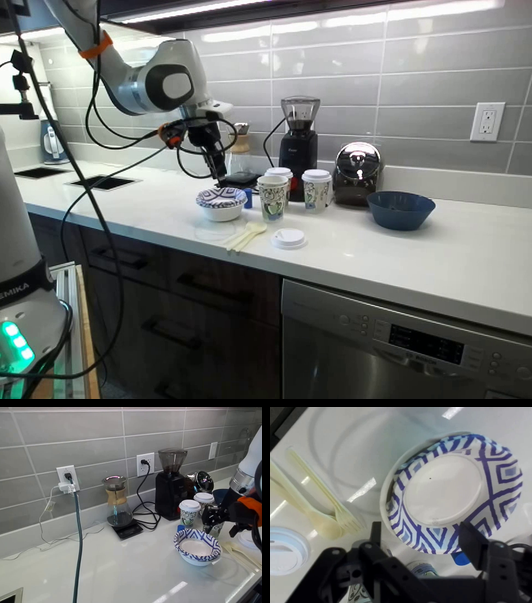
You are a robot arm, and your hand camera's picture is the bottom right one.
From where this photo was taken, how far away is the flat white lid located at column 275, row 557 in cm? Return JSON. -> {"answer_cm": 28.8}
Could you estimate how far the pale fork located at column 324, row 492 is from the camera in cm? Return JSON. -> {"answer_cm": 26.2}
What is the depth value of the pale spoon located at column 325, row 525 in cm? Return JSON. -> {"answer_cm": 27.7}
